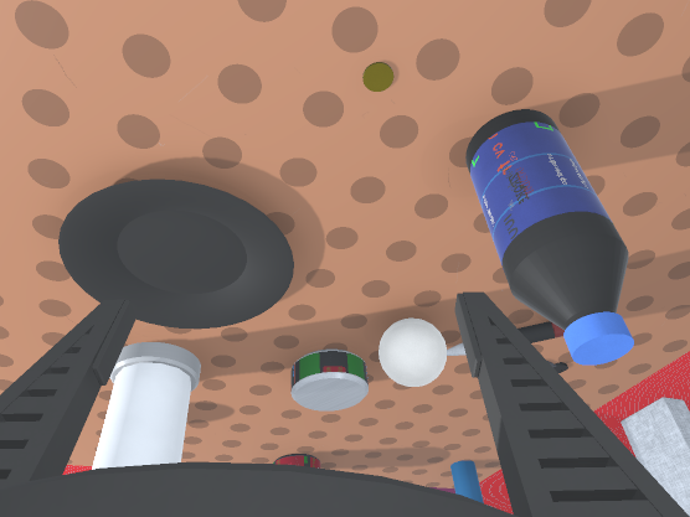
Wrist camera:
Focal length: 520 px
(1) Would you say the surface at (x=72, y=83) sits under 50 cm away from the camera? Yes or no?
Solution: Yes.
(2) Where along the depth axis is the cylinder at (x=467, y=480), counting from the camera? A rough figure will do.
Solution: 82 cm.
(3) Which is farther from the spot the photo was taken from, the plate at (x=176, y=253) or the can at (x=329, y=380)?
Solution: The can.
(4) Need depth of the bottle at (x=551, y=232) from the camera. A rough figure will do.
Solution: 28 cm.
(5) From where the camera is, is the surface at (x=477, y=424) the more distant one compared to the key at (x=560, y=366)? Yes or no?
Solution: Yes.
